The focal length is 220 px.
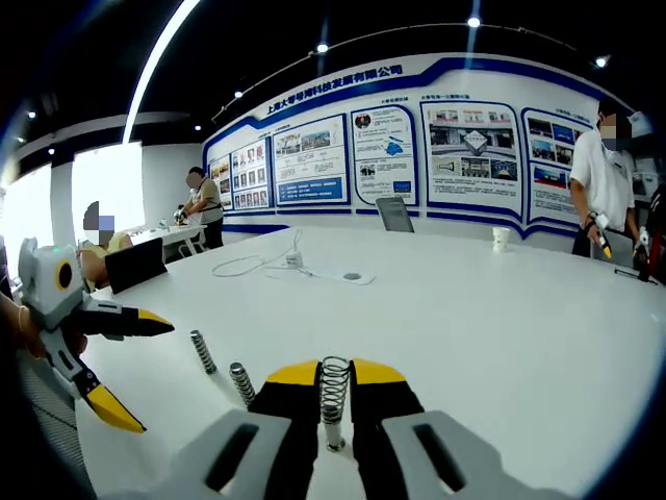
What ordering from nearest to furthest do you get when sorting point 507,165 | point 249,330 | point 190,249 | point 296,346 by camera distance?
point 296,346 → point 249,330 → point 507,165 → point 190,249

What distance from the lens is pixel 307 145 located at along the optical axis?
244.8 cm

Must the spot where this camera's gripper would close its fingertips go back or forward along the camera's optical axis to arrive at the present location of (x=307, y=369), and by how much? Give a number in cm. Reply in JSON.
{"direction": "back", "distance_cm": 3.5}

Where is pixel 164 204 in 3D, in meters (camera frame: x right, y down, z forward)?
(-3.524, -1.085, 3.371)

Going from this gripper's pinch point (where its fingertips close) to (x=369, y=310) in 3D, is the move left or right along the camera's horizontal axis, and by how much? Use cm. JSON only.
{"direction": "right", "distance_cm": 5.0}

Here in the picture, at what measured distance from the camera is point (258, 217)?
3.313 m

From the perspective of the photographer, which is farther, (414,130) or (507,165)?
(414,130)

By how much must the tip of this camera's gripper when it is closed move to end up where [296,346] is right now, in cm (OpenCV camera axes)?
(-5.8, 5.4, 14.2)

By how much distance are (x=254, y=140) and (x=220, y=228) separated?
1547mm

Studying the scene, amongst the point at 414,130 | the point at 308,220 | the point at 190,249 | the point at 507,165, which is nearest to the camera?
the point at 507,165

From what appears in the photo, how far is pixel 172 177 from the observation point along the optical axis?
339.1 centimetres

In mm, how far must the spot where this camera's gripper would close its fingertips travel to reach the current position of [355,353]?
139

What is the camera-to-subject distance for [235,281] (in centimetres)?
49.0

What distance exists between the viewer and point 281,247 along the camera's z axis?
81.5cm

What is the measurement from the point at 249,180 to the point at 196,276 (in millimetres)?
3142

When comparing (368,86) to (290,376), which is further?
(368,86)

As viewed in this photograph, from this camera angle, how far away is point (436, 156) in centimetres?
173.7

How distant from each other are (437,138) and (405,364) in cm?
208.6

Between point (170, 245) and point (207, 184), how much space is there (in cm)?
84.1

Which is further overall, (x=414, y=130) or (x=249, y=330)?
(x=414, y=130)

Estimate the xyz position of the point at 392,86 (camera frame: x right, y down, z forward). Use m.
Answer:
(0.574, -1.752, 1.692)

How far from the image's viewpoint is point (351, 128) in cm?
209.1

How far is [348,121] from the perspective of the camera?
6.824ft

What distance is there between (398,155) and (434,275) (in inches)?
72.07

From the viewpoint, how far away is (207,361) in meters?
0.203

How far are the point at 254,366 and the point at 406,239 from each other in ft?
2.518

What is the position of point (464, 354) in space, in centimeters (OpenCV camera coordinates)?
(15.9, 12.1, 22.0)
